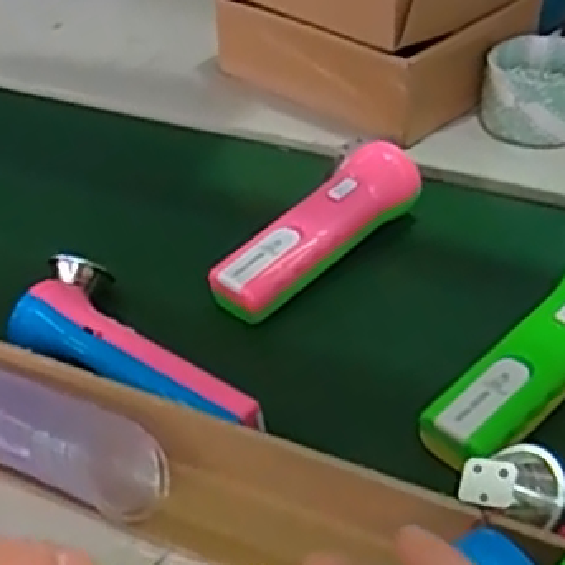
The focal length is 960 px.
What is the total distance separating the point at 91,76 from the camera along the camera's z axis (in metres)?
0.866

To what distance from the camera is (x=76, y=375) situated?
494 millimetres

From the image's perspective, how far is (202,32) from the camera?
925 mm

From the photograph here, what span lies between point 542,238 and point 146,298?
0.268m

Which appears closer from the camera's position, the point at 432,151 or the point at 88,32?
the point at 432,151

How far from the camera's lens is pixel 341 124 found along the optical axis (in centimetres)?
75.4

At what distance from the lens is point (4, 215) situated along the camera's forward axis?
0.751 metres

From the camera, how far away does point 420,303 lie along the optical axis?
0.596 m

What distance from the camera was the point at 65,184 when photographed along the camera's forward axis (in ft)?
2.490

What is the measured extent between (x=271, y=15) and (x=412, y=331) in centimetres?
32.6

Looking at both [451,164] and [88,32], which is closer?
[451,164]

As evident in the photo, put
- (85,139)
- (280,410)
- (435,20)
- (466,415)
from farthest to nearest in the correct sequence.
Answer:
1. (85,139)
2. (435,20)
3. (280,410)
4. (466,415)

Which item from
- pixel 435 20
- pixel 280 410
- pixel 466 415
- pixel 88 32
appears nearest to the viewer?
pixel 466 415

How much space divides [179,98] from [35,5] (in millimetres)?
268

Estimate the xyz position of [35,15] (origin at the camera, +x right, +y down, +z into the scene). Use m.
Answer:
(-0.251, -0.271, 0.966)

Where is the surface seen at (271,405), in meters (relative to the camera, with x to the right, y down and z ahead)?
(-0.006, 0.070, 0.542)

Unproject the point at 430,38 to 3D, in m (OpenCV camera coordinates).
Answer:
(0.108, -0.178, 0.705)

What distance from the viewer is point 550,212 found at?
677mm

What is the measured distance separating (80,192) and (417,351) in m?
0.328

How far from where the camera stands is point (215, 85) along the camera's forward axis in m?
0.835

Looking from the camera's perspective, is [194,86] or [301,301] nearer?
[301,301]

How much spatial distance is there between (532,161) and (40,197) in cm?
38.1

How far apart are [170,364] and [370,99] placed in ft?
1.011
